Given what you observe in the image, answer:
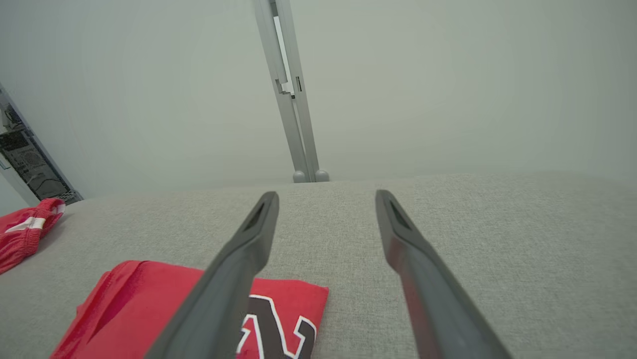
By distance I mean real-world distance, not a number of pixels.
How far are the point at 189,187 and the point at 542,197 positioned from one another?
35.80 inches

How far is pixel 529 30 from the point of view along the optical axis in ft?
1.54

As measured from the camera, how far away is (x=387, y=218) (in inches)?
3.58

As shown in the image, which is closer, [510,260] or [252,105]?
[510,260]

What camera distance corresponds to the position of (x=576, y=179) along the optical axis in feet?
1.07

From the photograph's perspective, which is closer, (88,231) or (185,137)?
(88,231)

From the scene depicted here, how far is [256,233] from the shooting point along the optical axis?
83 millimetres

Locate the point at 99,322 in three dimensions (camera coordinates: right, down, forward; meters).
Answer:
(-0.170, 0.112, 0.182)

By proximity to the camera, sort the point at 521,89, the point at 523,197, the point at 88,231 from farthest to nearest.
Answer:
the point at 521,89
the point at 88,231
the point at 523,197

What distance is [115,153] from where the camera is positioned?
2.723 feet

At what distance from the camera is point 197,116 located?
0.70 metres

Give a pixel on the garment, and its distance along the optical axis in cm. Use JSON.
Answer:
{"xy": [149, 309], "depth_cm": 19.1}

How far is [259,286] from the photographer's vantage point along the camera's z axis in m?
0.21

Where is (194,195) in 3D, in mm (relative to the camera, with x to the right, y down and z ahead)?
(-222, 31, 439)

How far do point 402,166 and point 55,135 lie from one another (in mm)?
1190

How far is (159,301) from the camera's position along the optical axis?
198 mm

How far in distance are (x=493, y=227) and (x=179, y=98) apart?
765mm

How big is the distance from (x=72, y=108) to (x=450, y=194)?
43.30 inches
